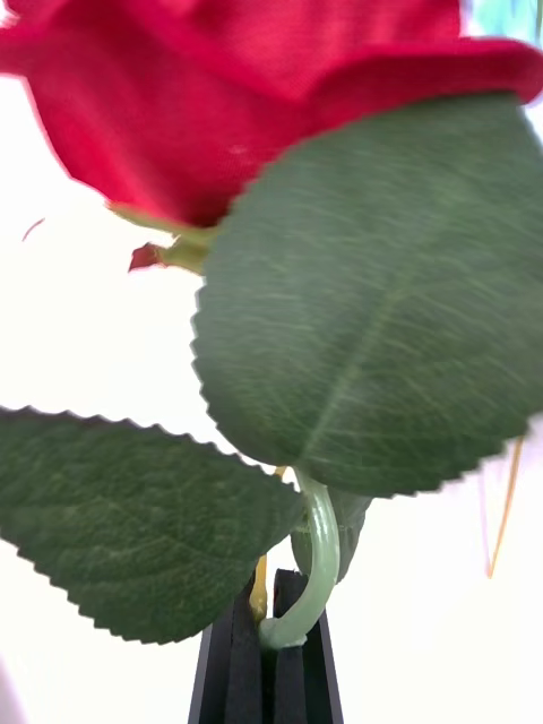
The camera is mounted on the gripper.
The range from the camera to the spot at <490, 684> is 23.0 cm.
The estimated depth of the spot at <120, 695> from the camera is 24.7 cm.
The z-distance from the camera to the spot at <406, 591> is 23.0 cm.
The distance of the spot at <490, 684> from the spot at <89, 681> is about 21.8 cm.
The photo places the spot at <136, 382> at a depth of 23.1 cm.
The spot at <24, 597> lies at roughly 24.7 cm from the camera.
